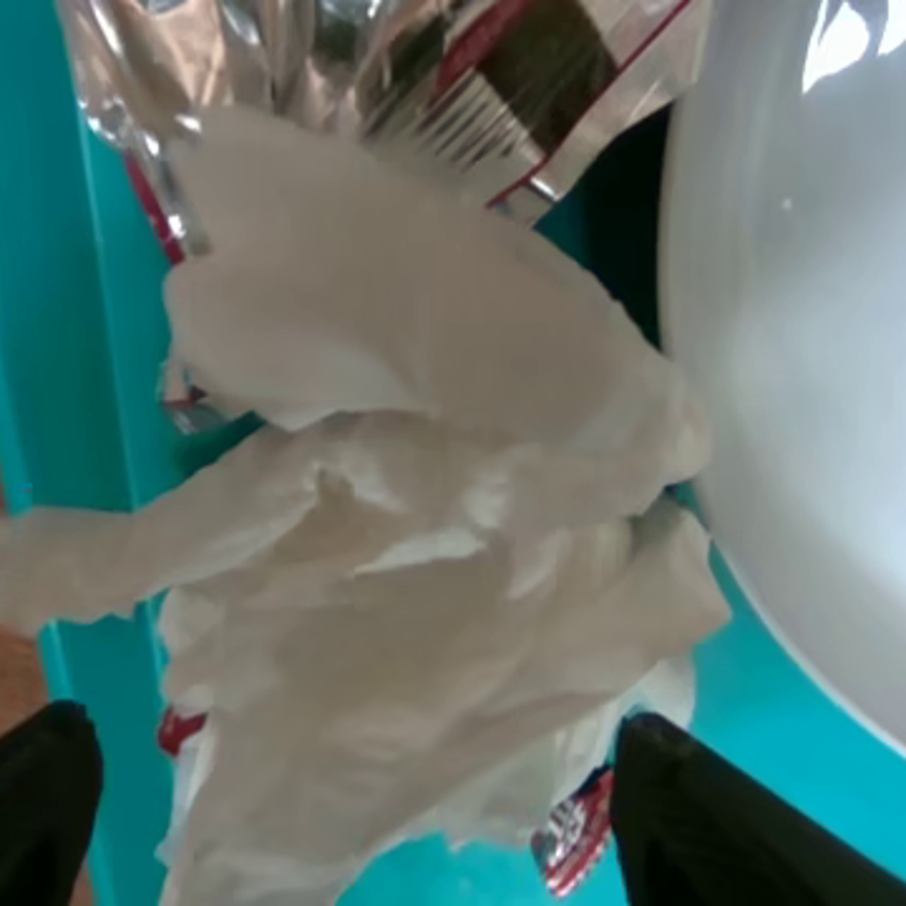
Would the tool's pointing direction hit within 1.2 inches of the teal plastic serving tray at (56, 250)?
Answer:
No.
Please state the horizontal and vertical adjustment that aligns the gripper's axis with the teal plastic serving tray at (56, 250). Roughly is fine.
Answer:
The sideways and vertical offset from the gripper's axis to the teal plastic serving tray at (56, 250) is 5 centimetres left and 5 centimetres up.
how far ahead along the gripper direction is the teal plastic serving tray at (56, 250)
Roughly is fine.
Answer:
The teal plastic serving tray at (56, 250) is 6 centimetres ahead.
